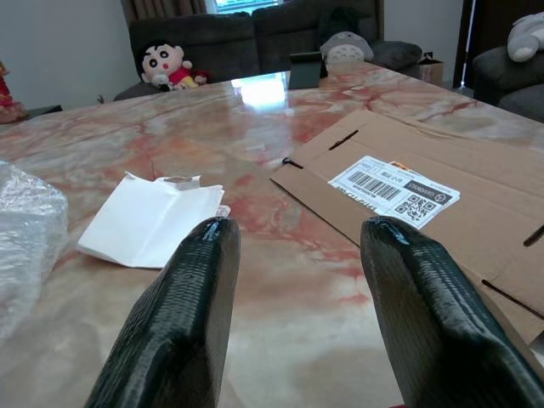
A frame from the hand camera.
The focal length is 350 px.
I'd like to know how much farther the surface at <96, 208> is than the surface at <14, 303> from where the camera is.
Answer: about 5.2 in
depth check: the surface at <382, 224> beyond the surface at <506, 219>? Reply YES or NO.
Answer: NO
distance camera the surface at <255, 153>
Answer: about 17.1 in
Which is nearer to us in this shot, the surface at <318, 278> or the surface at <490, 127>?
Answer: the surface at <318, 278>
